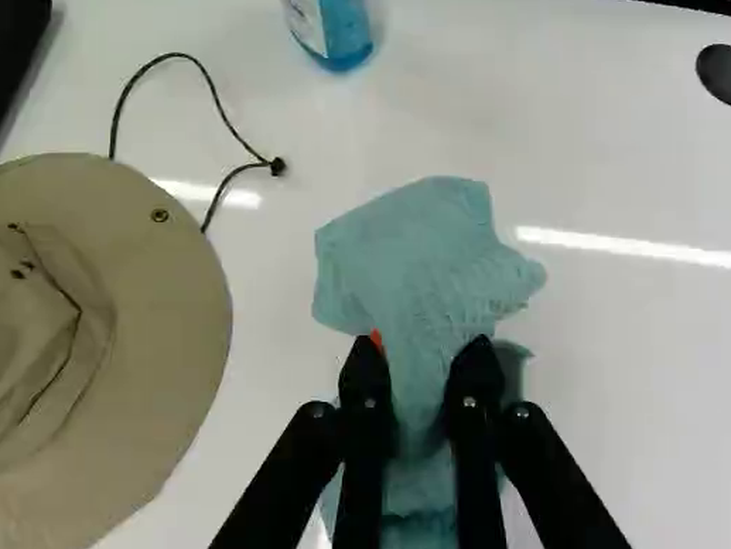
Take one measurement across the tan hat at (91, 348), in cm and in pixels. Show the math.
Physical size ≈ 31.1 cm
Edges: (91, 156), (91, 544)
Apparent size = 544 − 156 = 388 px
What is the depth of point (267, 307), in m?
0.281
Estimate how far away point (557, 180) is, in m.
0.329
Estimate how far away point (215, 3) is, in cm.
35.9
